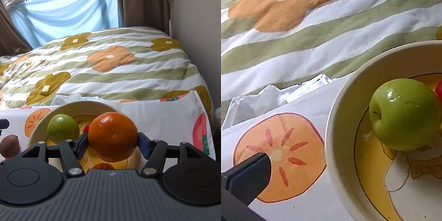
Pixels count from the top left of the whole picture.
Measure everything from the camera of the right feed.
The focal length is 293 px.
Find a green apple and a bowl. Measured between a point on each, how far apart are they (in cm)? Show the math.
Green apple: at (405, 114), depth ≈ 20.5 cm
Bowl: at (335, 131), depth ≈ 21.8 cm
Gap across the image ≈ 5.2 cm
Depth gap = 21.8 - 20.5 = 1.3 cm
Distance = √(gap across the image² + depth gap²) = √(5.2² + 1.3²) = 5.4 cm
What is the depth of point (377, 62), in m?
0.261
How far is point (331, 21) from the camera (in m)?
0.664
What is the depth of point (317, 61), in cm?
58.2
